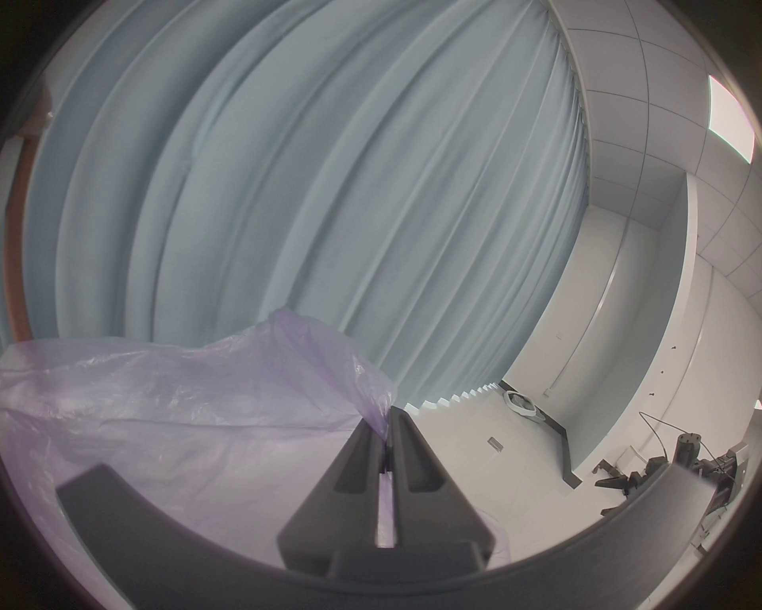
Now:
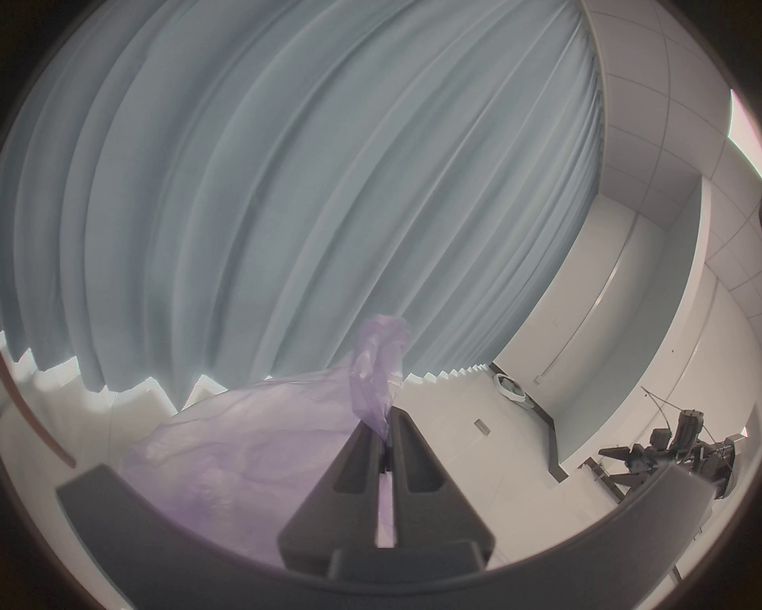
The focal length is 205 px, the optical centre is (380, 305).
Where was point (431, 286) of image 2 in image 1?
[440, 325]
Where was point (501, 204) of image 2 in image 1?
[497, 247]
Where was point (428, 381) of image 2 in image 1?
[441, 405]
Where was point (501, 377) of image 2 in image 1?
[511, 393]
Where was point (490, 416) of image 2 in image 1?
[503, 433]
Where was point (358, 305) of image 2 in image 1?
[383, 352]
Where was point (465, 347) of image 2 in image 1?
[474, 371]
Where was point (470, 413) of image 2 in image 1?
[483, 431]
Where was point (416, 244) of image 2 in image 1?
[427, 294]
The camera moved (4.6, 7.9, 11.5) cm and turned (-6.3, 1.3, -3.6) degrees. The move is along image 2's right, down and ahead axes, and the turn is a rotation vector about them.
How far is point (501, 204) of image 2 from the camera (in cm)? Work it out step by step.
Match in image 1: (497, 247)
Lens distortion: too large to triangulate
Estimated depth ≈ 66.7 cm
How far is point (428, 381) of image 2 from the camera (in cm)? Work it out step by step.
Match in image 1: (441, 405)
Lens distortion: too large to triangulate
Estimated depth ≈ 128.8 cm
